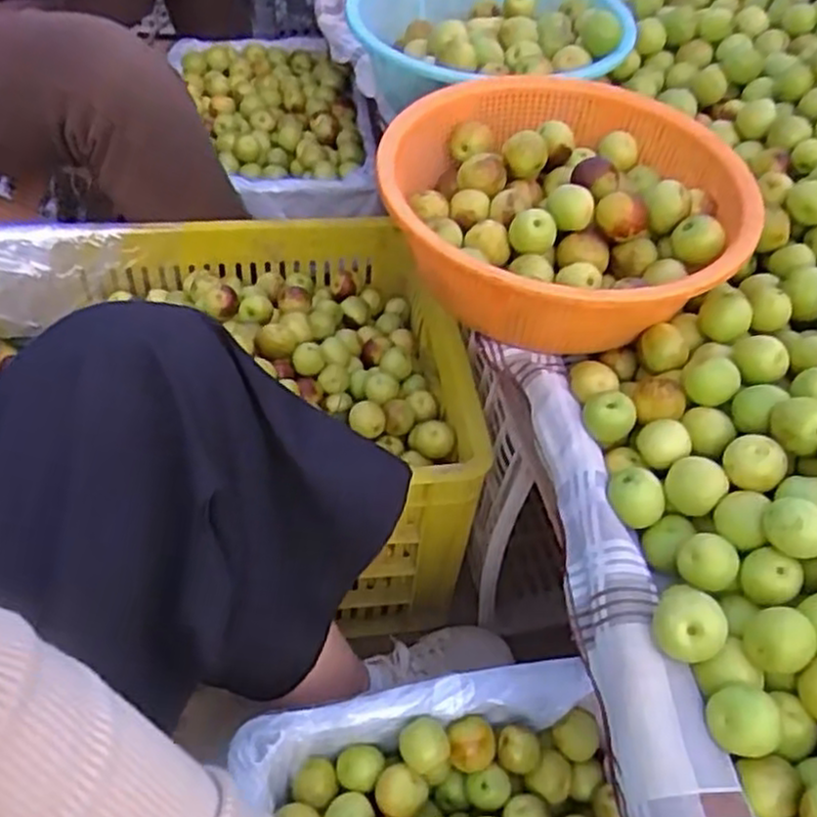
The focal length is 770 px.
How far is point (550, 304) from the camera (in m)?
0.524
